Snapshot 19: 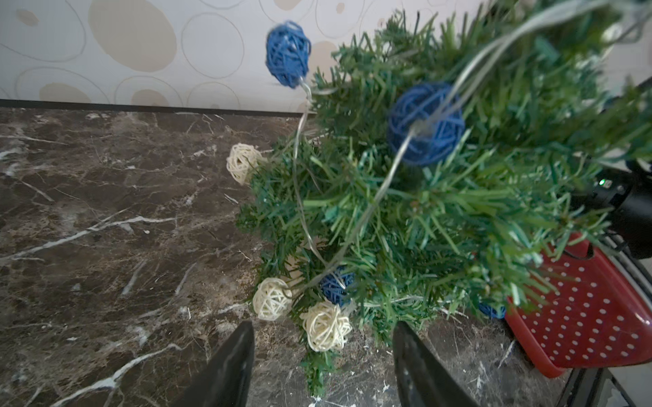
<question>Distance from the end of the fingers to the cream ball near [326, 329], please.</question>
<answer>Roughly 5.9 cm.</answer>
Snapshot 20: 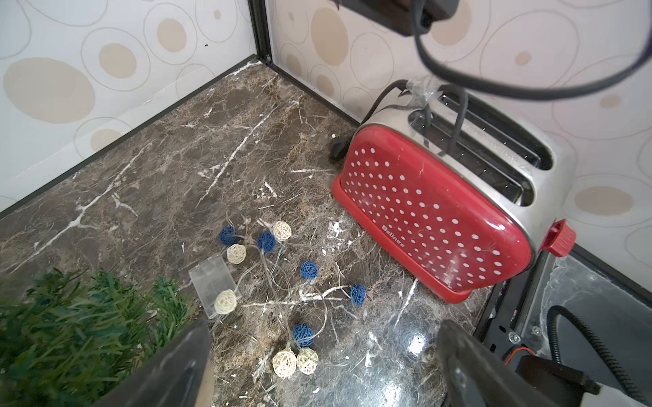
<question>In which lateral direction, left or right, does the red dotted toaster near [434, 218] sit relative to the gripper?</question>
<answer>Right.</answer>
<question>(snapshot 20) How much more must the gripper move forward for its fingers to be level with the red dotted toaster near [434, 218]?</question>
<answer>Roughly 17.1 cm.</answer>
